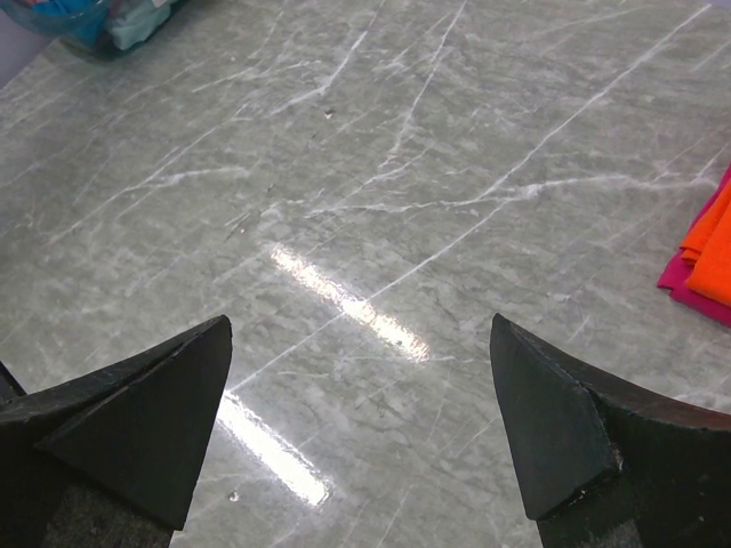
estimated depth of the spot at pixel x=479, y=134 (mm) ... 441
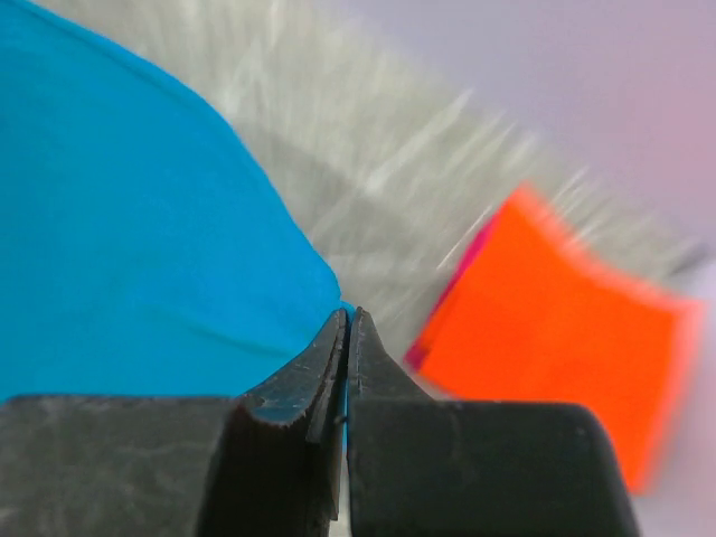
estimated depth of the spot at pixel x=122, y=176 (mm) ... 357
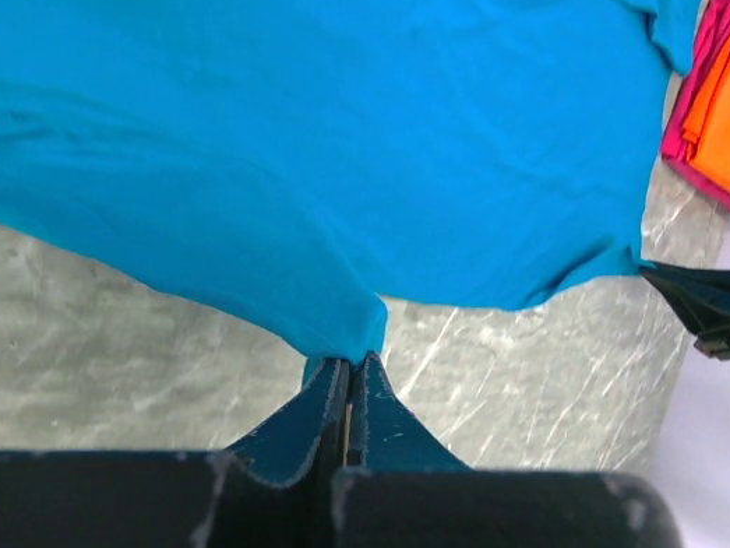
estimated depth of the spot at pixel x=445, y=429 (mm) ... 446
